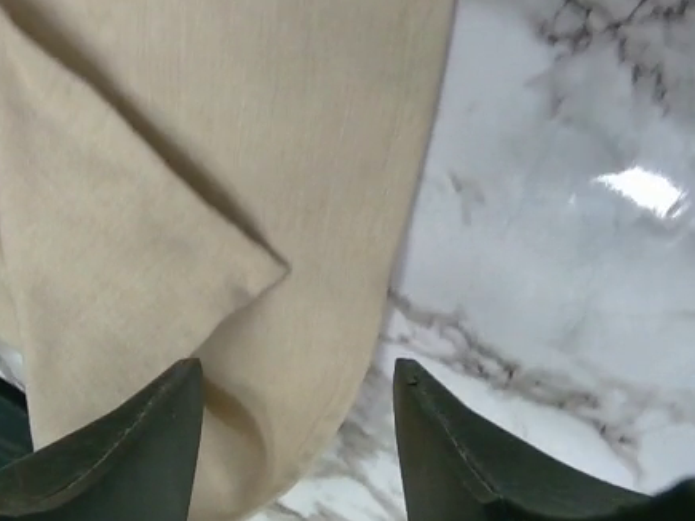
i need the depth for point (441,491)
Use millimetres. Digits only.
91
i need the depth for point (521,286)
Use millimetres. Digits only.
202
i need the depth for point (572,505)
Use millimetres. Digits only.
65
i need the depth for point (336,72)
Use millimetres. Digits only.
188
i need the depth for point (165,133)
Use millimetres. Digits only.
222
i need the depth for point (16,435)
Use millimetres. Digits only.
394
